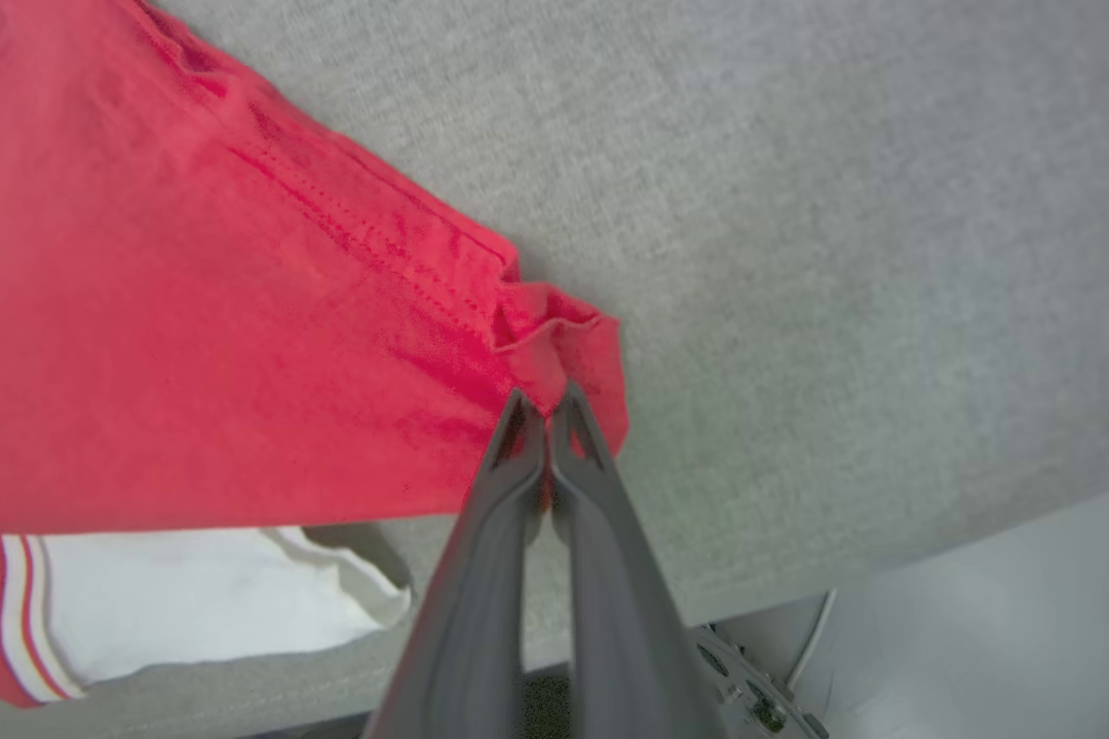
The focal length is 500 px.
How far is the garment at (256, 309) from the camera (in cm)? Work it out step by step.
True span ≈ 12.6 cm
Endpoints: (256, 75), (256, 524)
Span in the image = 524 - 75 = 449 px
Distance = focal length · true span / span in the image = 500 · 12.6 / 449 = 14.0 cm
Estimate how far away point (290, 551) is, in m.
0.143
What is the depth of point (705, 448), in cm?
12.7
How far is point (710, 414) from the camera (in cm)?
12.6
